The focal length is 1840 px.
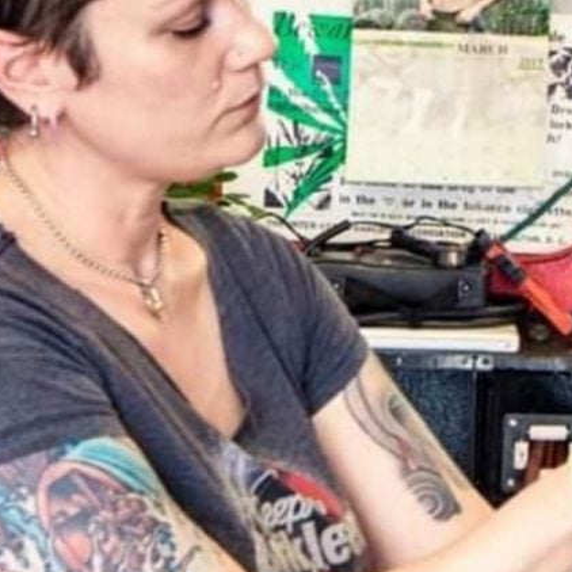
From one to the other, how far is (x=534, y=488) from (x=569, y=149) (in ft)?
6.43

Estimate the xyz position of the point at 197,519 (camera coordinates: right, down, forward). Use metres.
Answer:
(-0.06, 0.16, 1.28)

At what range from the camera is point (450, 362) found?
265cm

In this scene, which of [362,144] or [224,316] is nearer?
[224,316]

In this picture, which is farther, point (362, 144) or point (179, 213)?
point (362, 144)

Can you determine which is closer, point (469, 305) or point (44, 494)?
point (44, 494)

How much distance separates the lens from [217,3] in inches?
50.8

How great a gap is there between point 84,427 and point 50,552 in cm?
8

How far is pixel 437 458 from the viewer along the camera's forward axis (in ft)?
4.99

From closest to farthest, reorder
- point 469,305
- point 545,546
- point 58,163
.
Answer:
point 545,546 < point 58,163 < point 469,305

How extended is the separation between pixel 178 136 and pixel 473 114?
1.76m

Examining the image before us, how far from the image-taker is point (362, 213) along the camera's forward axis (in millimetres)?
3034

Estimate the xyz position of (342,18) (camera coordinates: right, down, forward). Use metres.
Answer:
(0.09, -0.43, 2.99)

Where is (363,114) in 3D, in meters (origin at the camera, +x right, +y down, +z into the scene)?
(0.13, -0.28, 2.99)

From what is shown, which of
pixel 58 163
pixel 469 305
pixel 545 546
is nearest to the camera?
pixel 545 546

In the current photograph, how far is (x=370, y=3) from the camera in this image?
297 centimetres

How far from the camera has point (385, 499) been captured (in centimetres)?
149

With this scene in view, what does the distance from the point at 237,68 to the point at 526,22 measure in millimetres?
1746

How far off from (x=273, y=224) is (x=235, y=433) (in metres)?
1.64

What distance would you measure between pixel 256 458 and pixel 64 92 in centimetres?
30

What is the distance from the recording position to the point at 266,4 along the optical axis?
299 centimetres

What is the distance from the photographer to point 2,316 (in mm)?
1188

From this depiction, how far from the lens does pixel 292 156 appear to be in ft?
9.87
